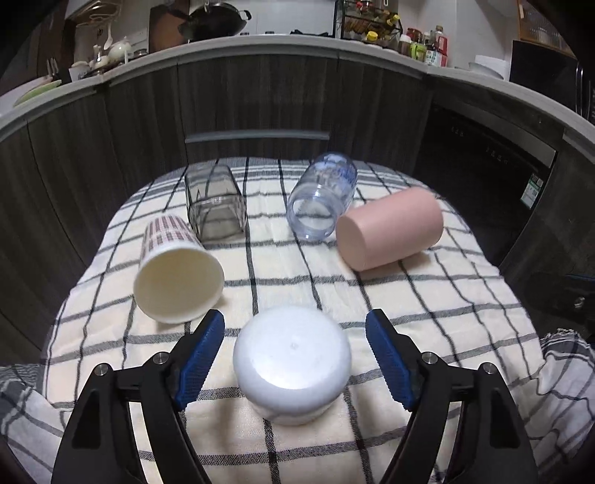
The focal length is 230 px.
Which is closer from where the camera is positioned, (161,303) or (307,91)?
(161,303)

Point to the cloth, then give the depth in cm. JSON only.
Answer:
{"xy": [409, 298], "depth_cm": 20.7}

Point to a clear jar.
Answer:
[322,201]

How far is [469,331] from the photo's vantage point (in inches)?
6.84

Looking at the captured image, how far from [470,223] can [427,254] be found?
53.1 centimetres

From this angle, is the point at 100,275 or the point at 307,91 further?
the point at 307,91

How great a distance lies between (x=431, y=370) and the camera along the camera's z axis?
0.06 metres

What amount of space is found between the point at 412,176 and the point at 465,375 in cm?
105.0

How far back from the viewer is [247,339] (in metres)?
0.11

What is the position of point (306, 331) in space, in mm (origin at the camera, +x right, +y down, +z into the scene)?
(6, 39, 110)

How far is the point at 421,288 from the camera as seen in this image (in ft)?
0.71

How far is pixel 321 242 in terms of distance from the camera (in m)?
0.26

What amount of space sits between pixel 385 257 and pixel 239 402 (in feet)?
0.58

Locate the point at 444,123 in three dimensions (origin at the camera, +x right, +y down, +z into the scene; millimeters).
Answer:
(555, -480, 617)

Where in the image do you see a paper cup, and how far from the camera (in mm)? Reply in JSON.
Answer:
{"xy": [175, 275], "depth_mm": 151}

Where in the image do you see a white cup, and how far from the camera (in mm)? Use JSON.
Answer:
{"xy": [292, 363], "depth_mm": 98}

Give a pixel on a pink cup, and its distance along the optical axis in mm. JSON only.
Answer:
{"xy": [390, 233], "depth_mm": 199}

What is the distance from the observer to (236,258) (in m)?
0.24

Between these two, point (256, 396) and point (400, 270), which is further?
point (400, 270)

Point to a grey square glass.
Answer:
(215,208)

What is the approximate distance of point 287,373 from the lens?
0.09 m

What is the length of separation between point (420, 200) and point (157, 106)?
0.97 metres

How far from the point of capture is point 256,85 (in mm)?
663
